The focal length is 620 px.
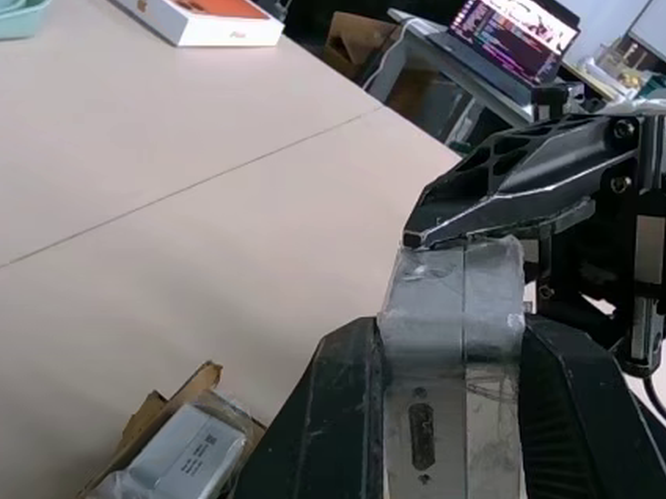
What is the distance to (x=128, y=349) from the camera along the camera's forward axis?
10.72 inches

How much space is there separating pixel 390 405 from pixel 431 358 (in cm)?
1.2

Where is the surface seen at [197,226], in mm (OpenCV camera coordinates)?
(-78, -13, 370)

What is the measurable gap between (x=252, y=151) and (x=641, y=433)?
444 millimetres

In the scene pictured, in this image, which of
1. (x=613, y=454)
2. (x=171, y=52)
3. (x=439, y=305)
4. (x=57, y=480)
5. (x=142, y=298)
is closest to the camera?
(x=613, y=454)

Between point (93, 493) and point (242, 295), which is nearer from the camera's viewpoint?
point (93, 493)

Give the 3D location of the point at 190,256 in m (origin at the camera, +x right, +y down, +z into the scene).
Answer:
(-0.076, 0.004, 0.344)

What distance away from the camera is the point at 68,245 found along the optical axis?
30.9 cm

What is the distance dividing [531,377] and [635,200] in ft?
0.28

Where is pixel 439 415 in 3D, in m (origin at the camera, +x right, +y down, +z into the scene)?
(0.017, 0.027, 0.098)

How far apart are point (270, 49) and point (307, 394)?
69.8 cm

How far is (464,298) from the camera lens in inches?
3.85

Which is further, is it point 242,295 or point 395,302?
point 242,295

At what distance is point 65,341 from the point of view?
0.857ft

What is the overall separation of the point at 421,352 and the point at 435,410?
1.1 cm

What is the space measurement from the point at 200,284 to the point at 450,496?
242 mm

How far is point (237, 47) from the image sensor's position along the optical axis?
669mm

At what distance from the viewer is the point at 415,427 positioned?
10.0cm

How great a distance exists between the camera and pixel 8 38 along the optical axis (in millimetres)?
439

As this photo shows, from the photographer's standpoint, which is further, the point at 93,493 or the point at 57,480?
the point at 57,480

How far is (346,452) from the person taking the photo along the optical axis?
63mm

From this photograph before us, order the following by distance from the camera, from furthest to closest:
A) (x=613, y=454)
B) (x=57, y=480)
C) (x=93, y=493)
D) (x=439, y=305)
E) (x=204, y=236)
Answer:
(x=204, y=236) > (x=57, y=480) > (x=93, y=493) > (x=439, y=305) > (x=613, y=454)

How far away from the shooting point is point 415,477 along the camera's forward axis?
0.10 metres
